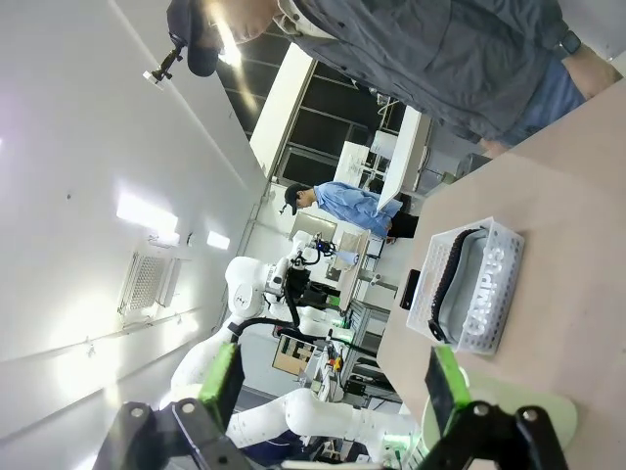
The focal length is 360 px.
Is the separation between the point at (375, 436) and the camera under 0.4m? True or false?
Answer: False.
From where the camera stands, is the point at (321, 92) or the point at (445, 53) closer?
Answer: The point at (445, 53).
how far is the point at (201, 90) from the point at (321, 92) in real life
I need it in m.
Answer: Approximately 2.50m.
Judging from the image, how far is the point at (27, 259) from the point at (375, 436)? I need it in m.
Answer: Approximately 1.79m.
